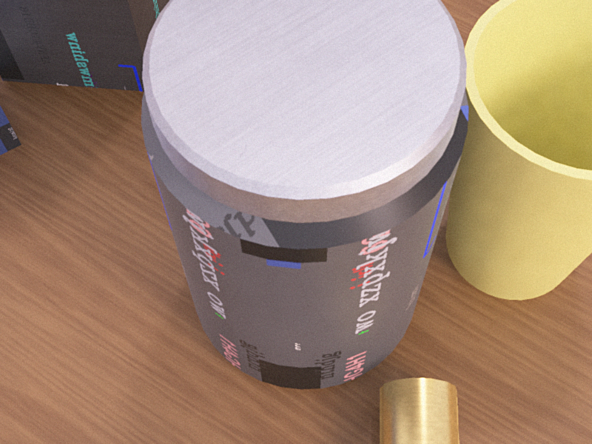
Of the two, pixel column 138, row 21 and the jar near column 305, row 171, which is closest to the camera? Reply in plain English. From the camera's viewpoint, the closer of pixel column 138, row 21 and the jar near column 305, row 171 is the jar near column 305, row 171.
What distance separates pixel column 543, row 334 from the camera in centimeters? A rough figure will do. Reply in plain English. Measured from the camera, pixel column 543, row 334 is 31 centimetres away.
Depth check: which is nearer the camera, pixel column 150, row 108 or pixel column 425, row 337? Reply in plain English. Checking pixel column 150, row 108 against pixel column 425, row 337, the one with less depth is pixel column 150, row 108.
